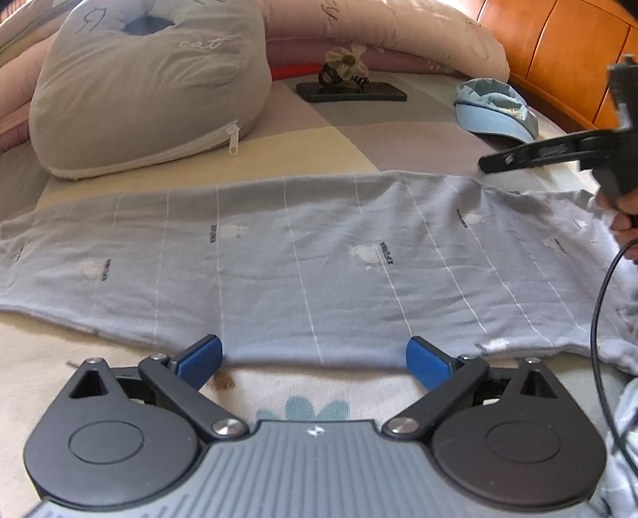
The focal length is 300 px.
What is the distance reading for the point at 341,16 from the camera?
39.0 centimetres

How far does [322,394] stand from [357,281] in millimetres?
72

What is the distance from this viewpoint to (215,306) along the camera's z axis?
0.530 ft

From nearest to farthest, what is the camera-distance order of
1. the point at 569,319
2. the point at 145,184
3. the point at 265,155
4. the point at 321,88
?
1. the point at 569,319
2. the point at 145,184
3. the point at 265,155
4. the point at 321,88

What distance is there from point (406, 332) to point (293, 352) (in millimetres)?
64

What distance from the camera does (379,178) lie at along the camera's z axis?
0.24m

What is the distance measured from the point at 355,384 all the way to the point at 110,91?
1.084 ft

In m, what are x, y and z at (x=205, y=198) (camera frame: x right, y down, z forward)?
(-0.088, -0.048, 0.218)

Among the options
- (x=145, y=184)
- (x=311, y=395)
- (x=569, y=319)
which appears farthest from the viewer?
(x=145, y=184)

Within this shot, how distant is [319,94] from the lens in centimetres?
37.2

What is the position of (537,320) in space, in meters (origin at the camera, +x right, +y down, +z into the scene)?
(0.154, 0.042, 0.164)

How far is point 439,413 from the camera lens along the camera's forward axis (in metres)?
0.06

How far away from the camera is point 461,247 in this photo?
20.4 cm

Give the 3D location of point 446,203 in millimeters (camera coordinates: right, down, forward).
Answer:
(107, -48, 232)

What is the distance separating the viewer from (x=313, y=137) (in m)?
0.29

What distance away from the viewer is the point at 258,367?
143 mm

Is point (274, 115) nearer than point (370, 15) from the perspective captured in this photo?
Yes

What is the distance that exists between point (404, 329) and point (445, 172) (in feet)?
0.61

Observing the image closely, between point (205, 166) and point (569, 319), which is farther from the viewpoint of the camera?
point (205, 166)

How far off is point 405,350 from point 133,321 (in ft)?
0.51

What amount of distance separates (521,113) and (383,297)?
443 millimetres

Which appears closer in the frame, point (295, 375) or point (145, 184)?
point (295, 375)

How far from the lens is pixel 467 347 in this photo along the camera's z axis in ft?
0.50
